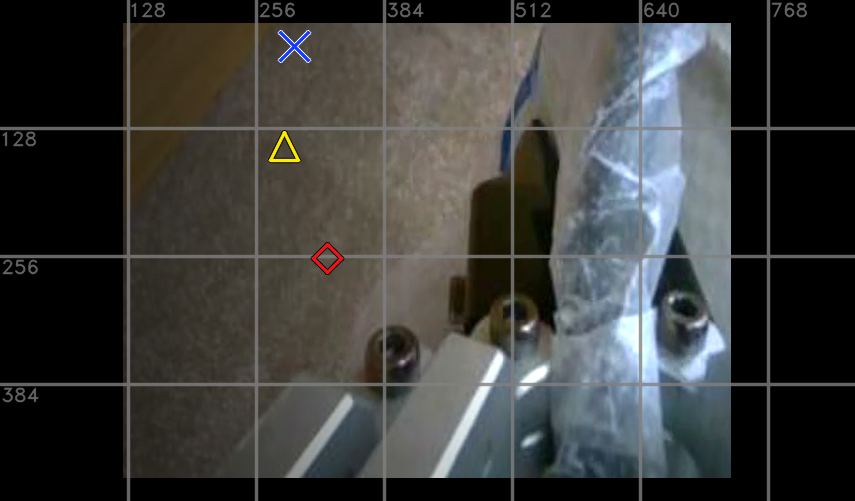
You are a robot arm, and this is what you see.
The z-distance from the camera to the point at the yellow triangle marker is 42.8cm.
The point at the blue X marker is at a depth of 45.7cm.
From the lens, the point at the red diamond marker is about 40.6cm away.
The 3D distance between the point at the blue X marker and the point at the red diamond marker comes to 13.2cm.
